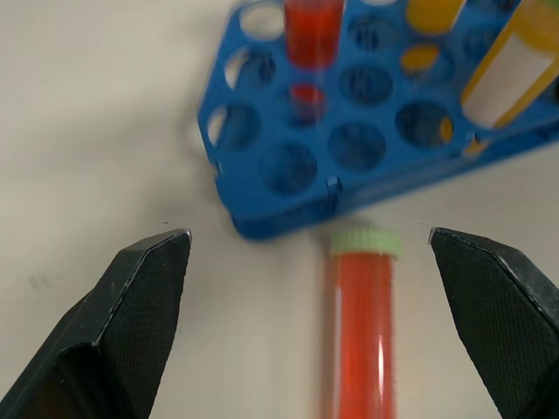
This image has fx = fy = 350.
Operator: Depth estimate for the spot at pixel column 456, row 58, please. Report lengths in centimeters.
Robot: 18.6 cm
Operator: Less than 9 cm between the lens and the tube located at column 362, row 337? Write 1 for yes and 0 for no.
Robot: 0
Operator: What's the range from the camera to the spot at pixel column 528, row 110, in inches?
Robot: 6.8 in
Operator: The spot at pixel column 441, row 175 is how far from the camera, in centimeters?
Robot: 19.9 cm
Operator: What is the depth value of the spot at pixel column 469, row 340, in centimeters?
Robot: 8.1 cm
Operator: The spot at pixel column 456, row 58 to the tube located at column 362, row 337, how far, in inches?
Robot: 6.1 in
